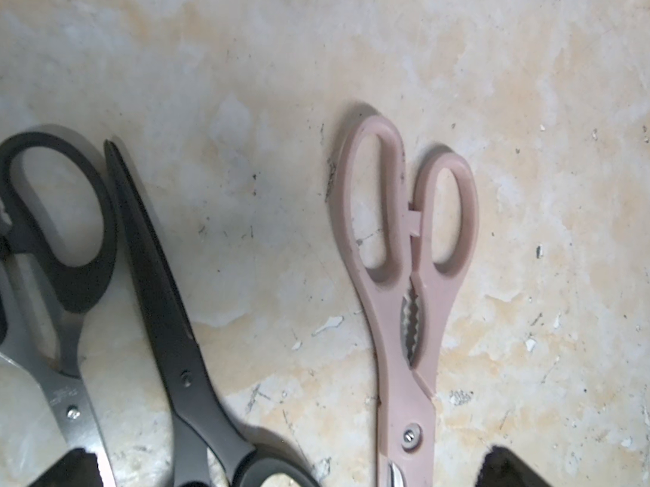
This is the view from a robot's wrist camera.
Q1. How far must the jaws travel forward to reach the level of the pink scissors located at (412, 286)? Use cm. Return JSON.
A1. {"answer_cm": 8.7}

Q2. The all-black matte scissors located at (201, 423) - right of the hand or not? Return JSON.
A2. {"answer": false}

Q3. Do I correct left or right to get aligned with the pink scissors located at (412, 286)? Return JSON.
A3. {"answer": "right"}

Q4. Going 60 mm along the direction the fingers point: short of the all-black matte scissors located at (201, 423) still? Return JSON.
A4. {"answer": false}

